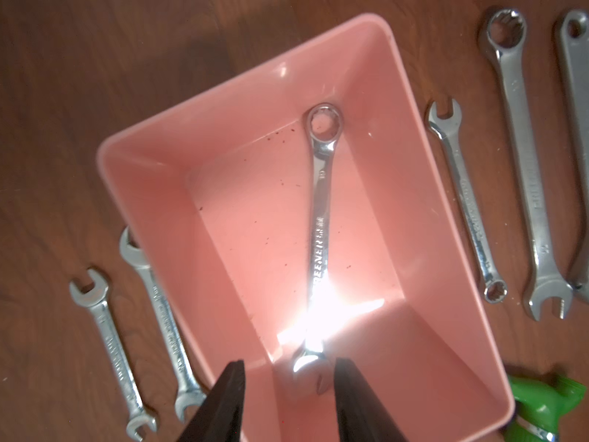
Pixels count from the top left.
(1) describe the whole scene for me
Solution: A pink plastic bin sits on a dark brown wood-look surface with a single silver wrench inside it. More silver wrenches lie on both sides of the bin, and a green object is partly visible at the lower right. Two dark gripper fingers poke in from the bottom edge.
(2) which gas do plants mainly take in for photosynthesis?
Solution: Carbon dioxide
(3) Is the combination wrench at (x=321, y=214) out past 39 centimeters from the camera?
Solution: no
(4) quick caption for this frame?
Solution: A wrist-camera view looking down into a pink bin holding a wrench, with more wrenches lying around it on a brown wood-look surface.
(5) Figure out whether the point at (x=367, y=387) or the point at (x=538, y=74) is nearer the camera.
Solution: the point at (x=367, y=387)
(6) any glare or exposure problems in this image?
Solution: Yes, there's a bright blown-out glare spot near the lower part of the bin's inside.
